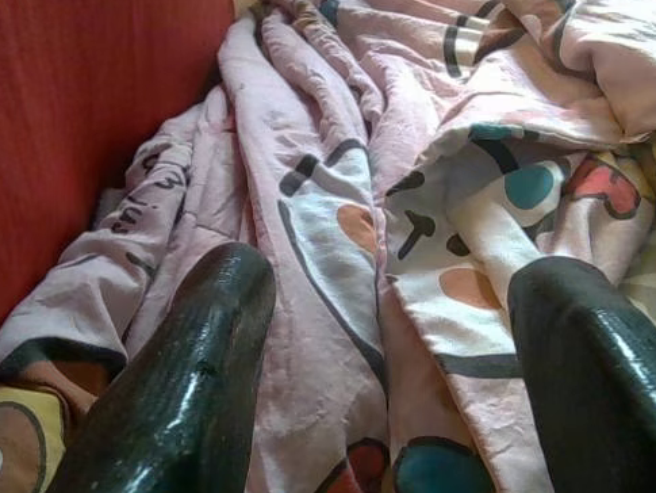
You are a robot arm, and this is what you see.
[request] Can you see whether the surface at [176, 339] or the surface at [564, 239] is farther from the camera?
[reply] The surface at [564, 239].
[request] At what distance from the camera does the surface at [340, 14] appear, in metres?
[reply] 0.582m.
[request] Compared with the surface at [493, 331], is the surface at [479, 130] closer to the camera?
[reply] No.
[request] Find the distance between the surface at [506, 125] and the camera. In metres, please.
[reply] 0.290m.
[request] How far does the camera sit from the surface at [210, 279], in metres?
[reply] 0.086m.
